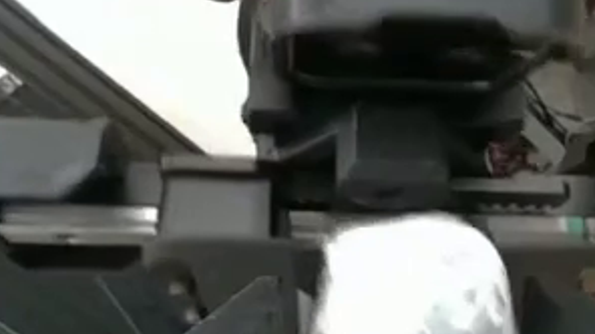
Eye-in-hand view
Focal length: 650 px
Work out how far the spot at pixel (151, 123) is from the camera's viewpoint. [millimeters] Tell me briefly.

In this image, the depth of the spot at pixel (151, 123) is roughly 517 mm.

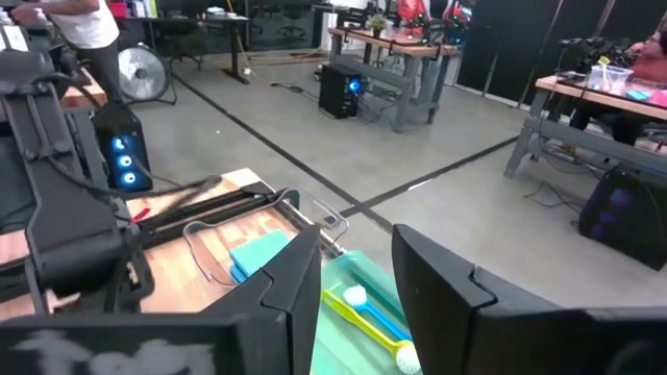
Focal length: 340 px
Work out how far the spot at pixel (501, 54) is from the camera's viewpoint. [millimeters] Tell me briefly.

In this image, the depth of the spot at pixel (501, 54) is roughly 4677 mm.

